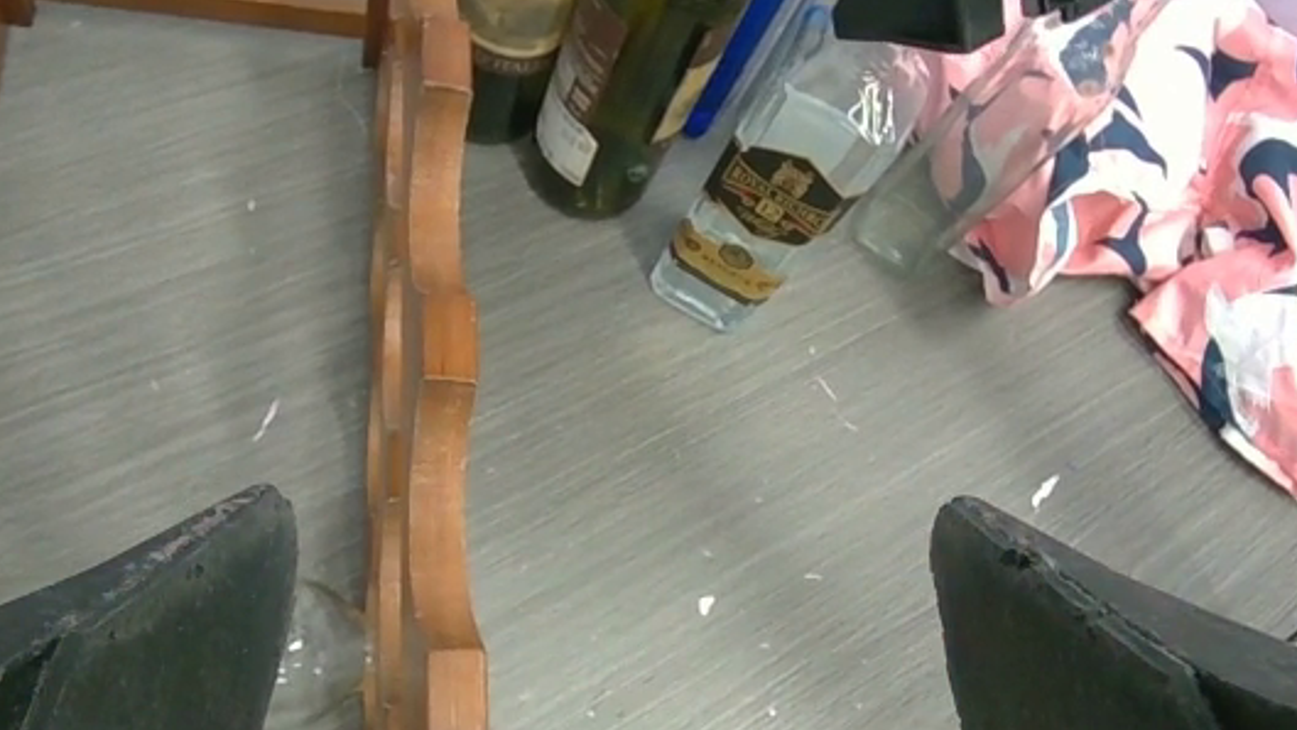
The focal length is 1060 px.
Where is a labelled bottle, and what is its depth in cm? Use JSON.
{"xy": [839, 101], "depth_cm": 45.2}
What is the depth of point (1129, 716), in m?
0.09
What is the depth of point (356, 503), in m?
0.52
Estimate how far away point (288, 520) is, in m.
0.15
